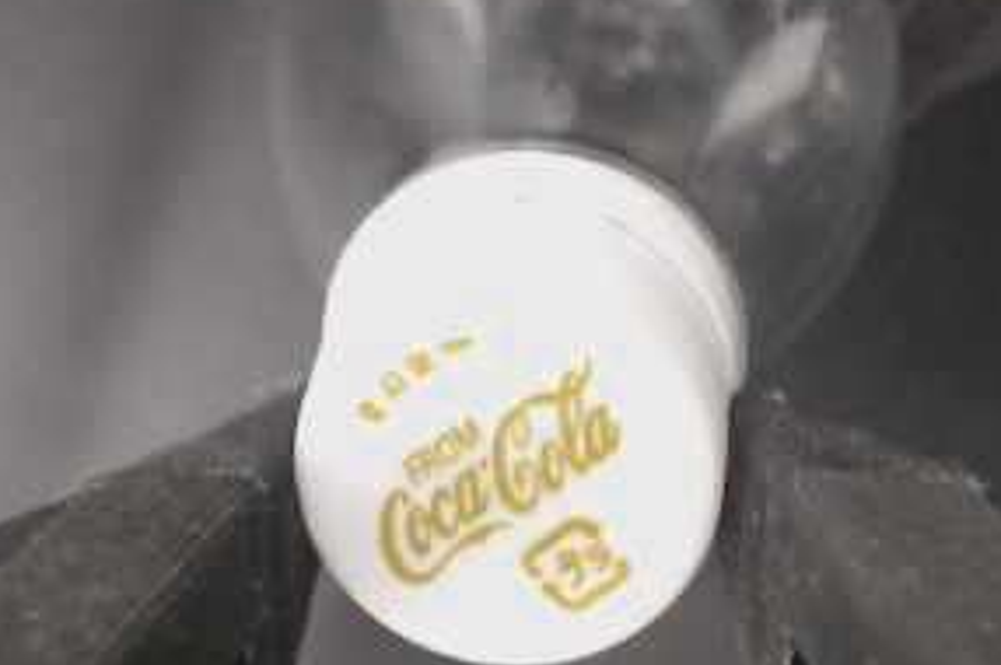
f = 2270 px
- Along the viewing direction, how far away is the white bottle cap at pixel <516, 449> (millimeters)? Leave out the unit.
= 140
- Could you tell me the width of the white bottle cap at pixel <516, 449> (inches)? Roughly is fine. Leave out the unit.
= 1
